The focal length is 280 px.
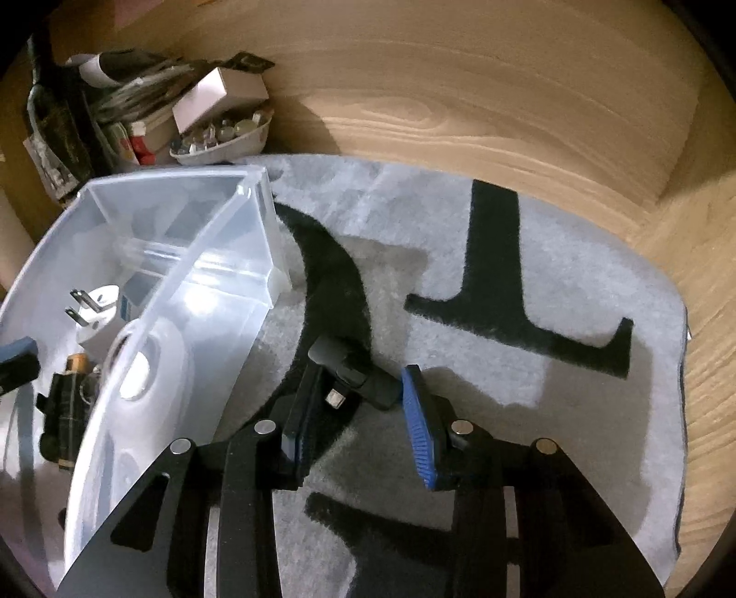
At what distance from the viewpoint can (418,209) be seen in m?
0.191

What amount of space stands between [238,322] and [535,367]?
6.33 inches

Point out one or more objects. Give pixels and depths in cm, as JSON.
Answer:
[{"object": "mat", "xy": [574, 257], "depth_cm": 16.4}, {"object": "small black USB adapter", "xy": [372, 386], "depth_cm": 11.7}, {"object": "bin", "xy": [184, 184], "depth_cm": 10.4}]

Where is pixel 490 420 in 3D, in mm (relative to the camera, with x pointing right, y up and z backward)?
(61, -54, -115)

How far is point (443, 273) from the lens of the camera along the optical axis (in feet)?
0.529

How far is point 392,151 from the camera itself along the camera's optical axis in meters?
0.251

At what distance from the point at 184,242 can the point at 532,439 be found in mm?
217

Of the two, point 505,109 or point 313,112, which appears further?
point 313,112

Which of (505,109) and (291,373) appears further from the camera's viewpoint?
(505,109)

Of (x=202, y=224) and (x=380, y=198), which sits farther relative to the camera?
(x=380, y=198)

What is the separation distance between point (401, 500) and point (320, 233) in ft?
0.511

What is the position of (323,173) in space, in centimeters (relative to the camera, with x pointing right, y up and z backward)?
(-3.0, 10.9, -21.6)

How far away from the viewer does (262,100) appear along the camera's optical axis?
0.718ft

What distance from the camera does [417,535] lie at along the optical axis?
8.7 cm

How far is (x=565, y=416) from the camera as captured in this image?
0.111 metres

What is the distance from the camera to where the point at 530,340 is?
0.449ft

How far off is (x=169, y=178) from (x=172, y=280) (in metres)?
0.071

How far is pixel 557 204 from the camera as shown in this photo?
0.225 metres
